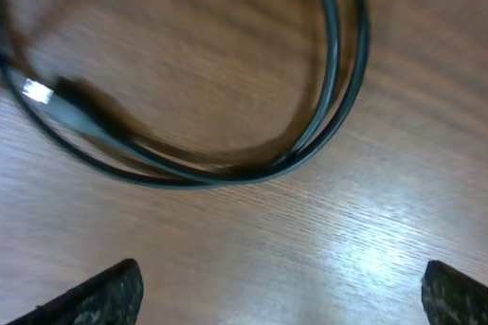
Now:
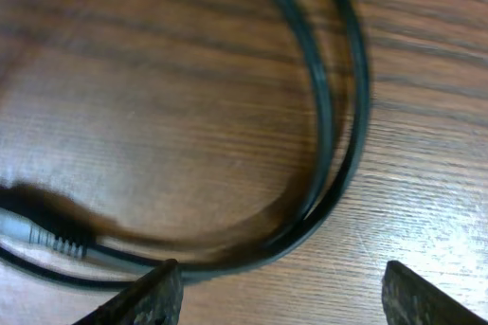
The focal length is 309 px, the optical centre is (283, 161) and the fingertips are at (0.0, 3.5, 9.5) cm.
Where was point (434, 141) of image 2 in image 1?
[398, 119]
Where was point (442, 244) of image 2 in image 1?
[384, 194]
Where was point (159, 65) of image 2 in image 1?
[215, 13]
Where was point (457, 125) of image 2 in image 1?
[415, 111]
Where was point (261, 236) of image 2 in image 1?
[259, 162]
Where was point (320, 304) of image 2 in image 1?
[290, 224]
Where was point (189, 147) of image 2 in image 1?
[224, 82]
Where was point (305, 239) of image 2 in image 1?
[291, 170]
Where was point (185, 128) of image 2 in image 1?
[224, 67]
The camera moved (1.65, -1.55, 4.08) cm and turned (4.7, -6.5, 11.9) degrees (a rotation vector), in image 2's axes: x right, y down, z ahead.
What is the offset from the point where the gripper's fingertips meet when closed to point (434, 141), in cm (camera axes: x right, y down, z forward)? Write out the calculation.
In image 1: (398, 119)
Lens distortion: small
Without the rotation = (398, 119) rotated by (-4.7, 6.5, -11.9) degrees = (429, 116)
Disparity in y = 116 − 141 = -25 px
Pixels from centre = 116 − 161 = -45 px
Depth = (focal length × move down − pixels from centre × move ahead) / disparity = (309 × (-1.55) − (-45) × 4.08) / (-25) = (-478.95 − (-183.6)) / (-25) = -295.35 / (-25) = 11.8 cm
Right of the camera = (x − centre x) × depth / focal length = (434 − 283) × 11.8 / 309 = 5.8 cm
Down from the camera = (y − centre y) × depth / focal length = (141 − 161) × 11.8 / 309 = -0.8 cm
From the fingertips = (right, down, depth) − fingertips = (5.8, -0.8, 11.8) − (0.0, 3.5, 9.5) = (5.8, -4.3, 2.3) cm
Would closing now pinch that exact spot? no
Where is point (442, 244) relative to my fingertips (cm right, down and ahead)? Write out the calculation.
In image 1: (384, 194)
Lens distortion: small
Without the rotation = (384, 194) rotated by (-4.7, 6.5, -11.9) degrees = (433, 195)
Disparity in y = 195 − 244 = -49 px
Pixels from centre = 195 − 161 = 34 px
Depth = (focal length × move down − pixels from centre × move ahead) / disparity = (309 × (-1.55) − 34 × 4.08) / (-49) = (-478.95 − 138.72) / (-49) = -617.67 / (-49) = 12.6 cm
Right of the camera = (x − centre x) × depth / focal length = (442 − 283) × 12.6 / 309 = 6.5 cm
Down from the camera = (y − centre y) × depth / focal length = (244 − 161) × 12.6 / 309 = 3.4 cm
From the fingertips = (right, down, depth) − fingertips = (6.5, 3.4, 12.6) − (0.0, 3.5, 9.5) = (6.5, -0.1, 3.1) cm
Would closing now pinch that exact spot? no
